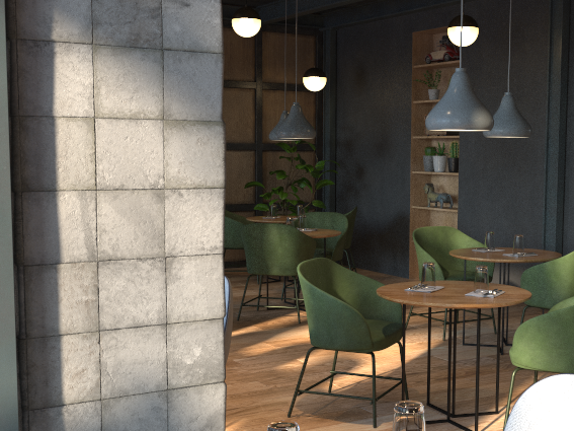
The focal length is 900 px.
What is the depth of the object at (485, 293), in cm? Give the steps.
Edges: (466, 293), (503, 294)
Physical size: about 18.9 cm
Apparent size = sqrt((503 - 466)^2 + (294 - 293)^2) = 37 px
Distance from the camera = focal length * physical size / apparent size = 900 * 18.9 / 37 = 459.7 cm
